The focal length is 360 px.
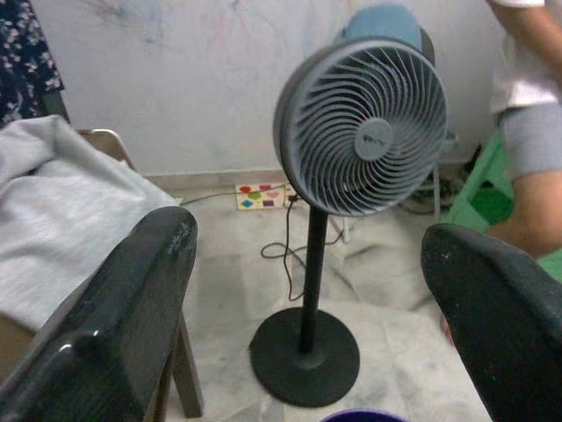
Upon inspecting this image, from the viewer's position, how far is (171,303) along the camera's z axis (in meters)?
0.080

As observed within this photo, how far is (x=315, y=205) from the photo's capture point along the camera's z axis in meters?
0.543

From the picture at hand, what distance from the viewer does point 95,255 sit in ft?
0.860

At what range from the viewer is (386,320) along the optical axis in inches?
41.80

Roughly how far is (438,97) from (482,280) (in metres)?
0.514

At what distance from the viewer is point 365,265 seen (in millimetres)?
1240

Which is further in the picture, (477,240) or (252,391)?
(252,391)

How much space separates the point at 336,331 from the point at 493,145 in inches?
28.54

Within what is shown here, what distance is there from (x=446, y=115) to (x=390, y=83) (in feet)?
0.371

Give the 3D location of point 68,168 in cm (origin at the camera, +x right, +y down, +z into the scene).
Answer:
(-17.8, -3.6, 29.6)

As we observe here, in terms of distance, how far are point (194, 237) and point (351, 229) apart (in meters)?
1.326

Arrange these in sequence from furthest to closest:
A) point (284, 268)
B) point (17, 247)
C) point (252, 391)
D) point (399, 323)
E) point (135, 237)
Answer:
1. point (284, 268)
2. point (399, 323)
3. point (252, 391)
4. point (17, 247)
5. point (135, 237)

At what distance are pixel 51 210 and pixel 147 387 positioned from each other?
9.15 inches

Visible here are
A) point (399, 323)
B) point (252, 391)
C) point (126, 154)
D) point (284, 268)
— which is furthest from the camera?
point (284, 268)

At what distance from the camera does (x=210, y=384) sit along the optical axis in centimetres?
88.7

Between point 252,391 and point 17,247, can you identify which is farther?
point 252,391

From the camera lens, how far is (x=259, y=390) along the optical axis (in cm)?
87.9

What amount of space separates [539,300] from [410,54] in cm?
49.0

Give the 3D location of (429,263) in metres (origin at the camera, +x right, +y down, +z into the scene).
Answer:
(0.041, 0.014, 0.100)

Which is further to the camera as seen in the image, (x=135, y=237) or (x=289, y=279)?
(x=289, y=279)

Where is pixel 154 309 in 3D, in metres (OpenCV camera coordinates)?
(-0.025, 0.019, 0.069)

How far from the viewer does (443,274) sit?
0.092 meters

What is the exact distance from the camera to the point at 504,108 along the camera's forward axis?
35.48 inches
